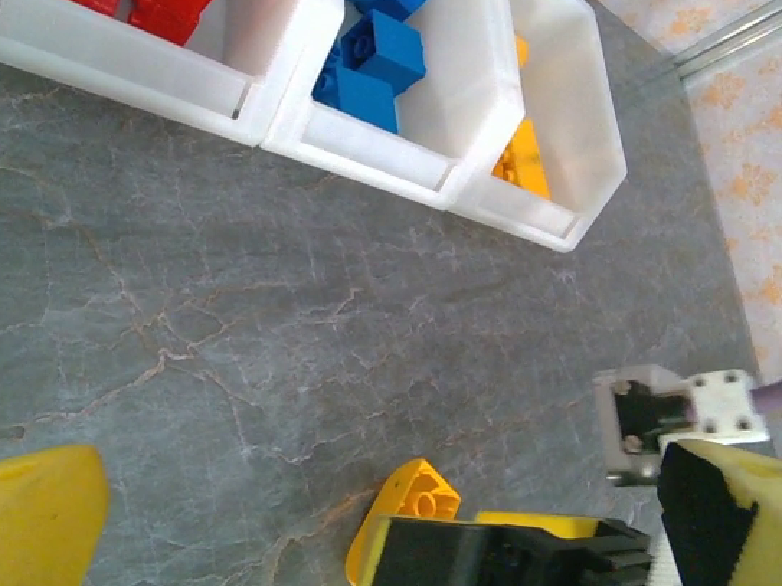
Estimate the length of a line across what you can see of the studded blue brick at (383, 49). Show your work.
True size ≈ 5.3 cm
Edge pixels: (350, 30), (425, 74)
Apparent size = sqrt((425 - 350)^2 + (74 - 30)^2) = 87 px
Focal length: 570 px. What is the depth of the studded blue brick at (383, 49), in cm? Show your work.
Depth = focal length * true size / apparent size = 570 * 5.3 / 87 = 34.7 cm
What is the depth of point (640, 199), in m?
0.568
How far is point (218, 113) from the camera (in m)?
0.240
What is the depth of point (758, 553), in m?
0.070
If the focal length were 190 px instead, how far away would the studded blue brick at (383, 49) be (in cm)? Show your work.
Depth = focal length * true size / apparent size = 190 * 5.3 / 87 = 11.6 cm
